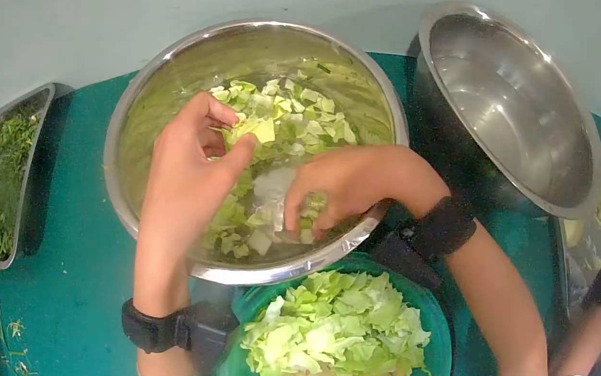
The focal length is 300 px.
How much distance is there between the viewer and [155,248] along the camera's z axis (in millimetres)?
177

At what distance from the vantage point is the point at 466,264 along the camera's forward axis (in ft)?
0.655

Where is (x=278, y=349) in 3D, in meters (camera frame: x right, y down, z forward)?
(-0.020, 0.143, 0.234)

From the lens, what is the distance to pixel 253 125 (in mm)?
238

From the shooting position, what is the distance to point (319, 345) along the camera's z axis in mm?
237

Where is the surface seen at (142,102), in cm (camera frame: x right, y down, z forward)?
(-16.8, -10.0, 28.0)

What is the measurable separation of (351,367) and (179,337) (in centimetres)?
16.3

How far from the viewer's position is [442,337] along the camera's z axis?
0.250 metres

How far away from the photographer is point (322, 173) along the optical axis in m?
0.250

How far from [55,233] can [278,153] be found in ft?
1.238

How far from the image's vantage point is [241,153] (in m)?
0.213

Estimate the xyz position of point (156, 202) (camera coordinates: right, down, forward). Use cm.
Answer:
(-9.5, 0.7, 18.0)

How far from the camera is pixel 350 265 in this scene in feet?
0.879

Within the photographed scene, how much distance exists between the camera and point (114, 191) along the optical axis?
9.55 inches
